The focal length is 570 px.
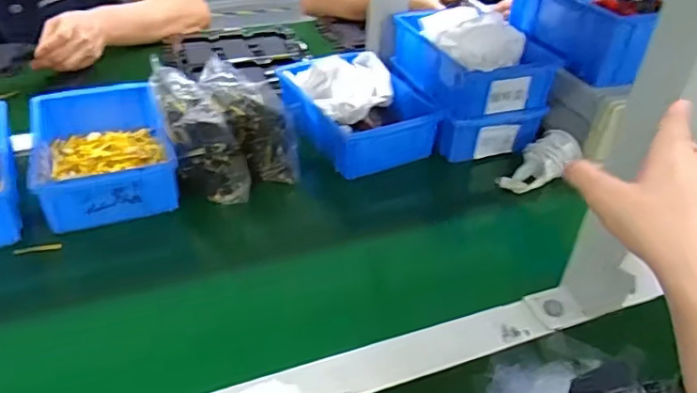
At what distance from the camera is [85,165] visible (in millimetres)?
644

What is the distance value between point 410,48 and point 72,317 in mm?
580

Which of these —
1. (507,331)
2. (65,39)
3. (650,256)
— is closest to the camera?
(650,256)

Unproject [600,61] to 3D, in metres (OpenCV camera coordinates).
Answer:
(0.295, -0.158, 0.672)

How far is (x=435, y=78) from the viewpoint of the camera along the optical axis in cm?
71.0

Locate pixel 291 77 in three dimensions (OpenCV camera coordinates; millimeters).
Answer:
(-74, -155, 749)

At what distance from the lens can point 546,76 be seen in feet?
2.234

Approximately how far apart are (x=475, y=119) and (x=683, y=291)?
1.424 feet

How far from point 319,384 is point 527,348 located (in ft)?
0.584

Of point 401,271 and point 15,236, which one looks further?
point 401,271

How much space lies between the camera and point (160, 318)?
2.729ft

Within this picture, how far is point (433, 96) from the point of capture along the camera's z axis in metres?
0.716

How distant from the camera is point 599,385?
0.944ft

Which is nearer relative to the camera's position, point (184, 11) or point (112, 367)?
point (112, 367)

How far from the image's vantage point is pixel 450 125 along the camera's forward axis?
70.7 centimetres

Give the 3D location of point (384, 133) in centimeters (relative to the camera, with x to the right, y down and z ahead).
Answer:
(4.3, -7.5, 68.4)

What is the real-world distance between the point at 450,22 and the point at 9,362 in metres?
0.724

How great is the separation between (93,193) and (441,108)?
0.402 meters

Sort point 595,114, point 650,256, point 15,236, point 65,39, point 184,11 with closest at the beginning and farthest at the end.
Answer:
1. point 650,256
2. point 15,236
3. point 595,114
4. point 65,39
5. point 184,11

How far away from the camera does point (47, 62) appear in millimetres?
821

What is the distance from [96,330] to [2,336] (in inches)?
4.41

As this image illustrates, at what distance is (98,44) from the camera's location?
0.872 meters
